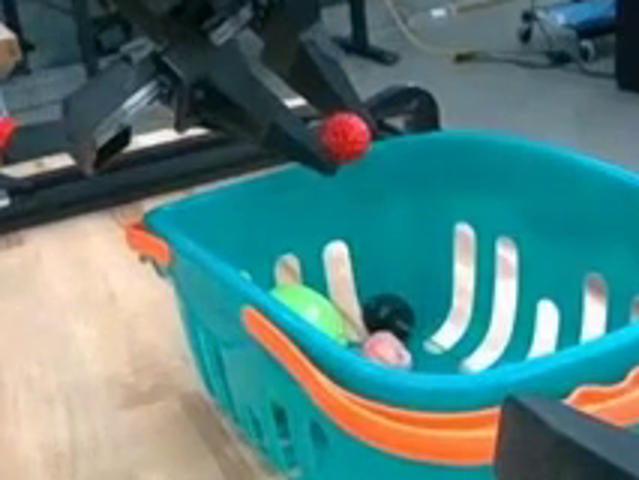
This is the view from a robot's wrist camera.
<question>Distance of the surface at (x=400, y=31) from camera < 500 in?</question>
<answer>Yes</answer>
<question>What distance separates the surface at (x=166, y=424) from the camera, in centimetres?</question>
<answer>The depth is 44.5 cm.</answer>
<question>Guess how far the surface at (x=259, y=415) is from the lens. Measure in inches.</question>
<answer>I'd say 15.1 in.</answer>
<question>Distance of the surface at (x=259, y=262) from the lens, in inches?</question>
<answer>Approximately 18.1 in.</answer>
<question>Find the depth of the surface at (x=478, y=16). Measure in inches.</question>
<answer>Looks like 211.1 in.</answer>
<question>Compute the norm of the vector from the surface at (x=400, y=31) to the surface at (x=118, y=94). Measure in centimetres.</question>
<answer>roughly 502.7 cm</answer>
